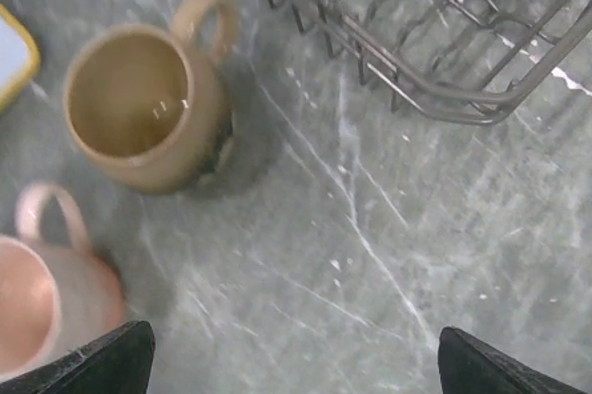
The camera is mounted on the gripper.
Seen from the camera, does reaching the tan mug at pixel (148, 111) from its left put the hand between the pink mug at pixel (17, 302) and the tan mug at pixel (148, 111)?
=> yes
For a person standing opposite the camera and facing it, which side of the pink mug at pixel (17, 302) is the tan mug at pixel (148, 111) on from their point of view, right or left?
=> left
